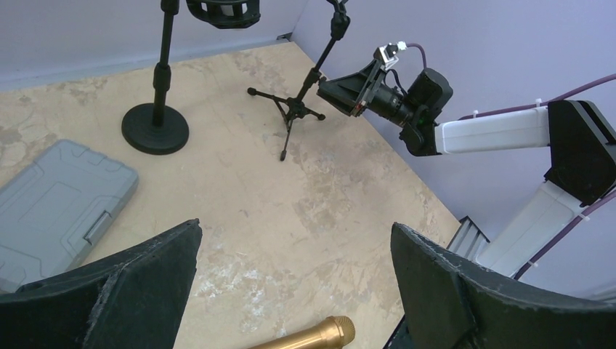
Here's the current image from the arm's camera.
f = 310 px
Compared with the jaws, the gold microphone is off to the right.
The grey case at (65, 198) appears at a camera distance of forty centimetres.
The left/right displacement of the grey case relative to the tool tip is thirty-one centimetres left.
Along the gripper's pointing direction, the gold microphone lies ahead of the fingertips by five centimetres.
